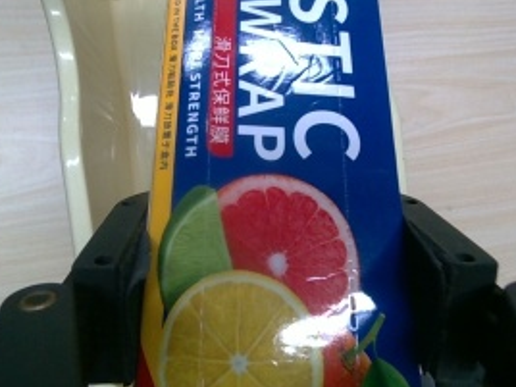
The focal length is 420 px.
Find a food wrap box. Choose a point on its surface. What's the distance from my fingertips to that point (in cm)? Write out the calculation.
Where the fingertips would meet: at (261, 222), depth: about 11.4 cm
Food wrap box: at (274, 335), depth: about 7.9 cm
Ahead = object depth - fingertip depth = 7.9 - 11.4 = -3.5 cm
Right of the fingertips: about 0.0 cm
Down from the fingertips: about 1.9 cm
Total distance = sqrt(ahead^2 + right^2 + down^2) = sqrt((-3.5)^2 + 0.0^2 + 1.9^2) = 4.0 cm
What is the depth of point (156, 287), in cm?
8.2
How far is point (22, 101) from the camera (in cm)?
33.0
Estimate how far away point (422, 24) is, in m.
0.378
